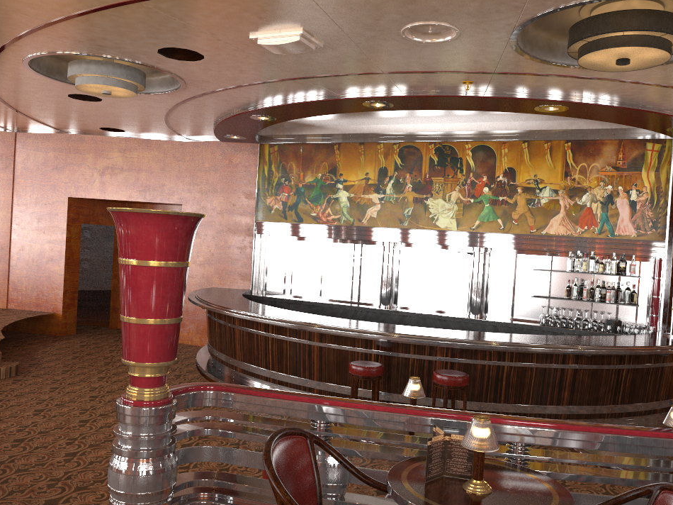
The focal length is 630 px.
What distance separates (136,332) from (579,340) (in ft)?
18.3

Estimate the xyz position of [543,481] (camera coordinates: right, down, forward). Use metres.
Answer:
(0.75, 0.83, 2.28)

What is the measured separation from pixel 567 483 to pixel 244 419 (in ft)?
12.3

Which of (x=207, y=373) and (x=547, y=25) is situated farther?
(x=207, y=373)

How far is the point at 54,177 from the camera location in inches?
437

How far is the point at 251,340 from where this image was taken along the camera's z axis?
770 cm

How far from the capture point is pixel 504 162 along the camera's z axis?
9.04 metres

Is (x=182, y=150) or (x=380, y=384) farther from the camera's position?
(x=182, y=150)

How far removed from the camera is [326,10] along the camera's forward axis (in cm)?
454

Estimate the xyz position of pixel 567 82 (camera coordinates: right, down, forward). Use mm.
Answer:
(2215, -1624, 6020)

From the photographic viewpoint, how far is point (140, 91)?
717cm

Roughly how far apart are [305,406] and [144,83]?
531cm

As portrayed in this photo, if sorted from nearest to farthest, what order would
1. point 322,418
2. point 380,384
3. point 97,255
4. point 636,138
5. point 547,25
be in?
point 322,418, point 547,25, point 380,384, point 636,138, point 97,255

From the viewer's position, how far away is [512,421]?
2534 mm

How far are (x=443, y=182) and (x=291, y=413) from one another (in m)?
7.17

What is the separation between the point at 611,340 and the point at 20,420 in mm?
6264

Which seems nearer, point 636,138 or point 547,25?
point 547,25

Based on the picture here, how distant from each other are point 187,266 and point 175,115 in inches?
274

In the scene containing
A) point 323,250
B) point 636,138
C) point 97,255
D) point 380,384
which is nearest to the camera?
point 380,384

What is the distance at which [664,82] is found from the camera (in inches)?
229

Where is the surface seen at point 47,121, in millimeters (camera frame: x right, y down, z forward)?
(-4684, -2115, 10192)

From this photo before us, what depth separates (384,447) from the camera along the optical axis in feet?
8.80

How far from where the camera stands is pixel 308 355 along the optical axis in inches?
279
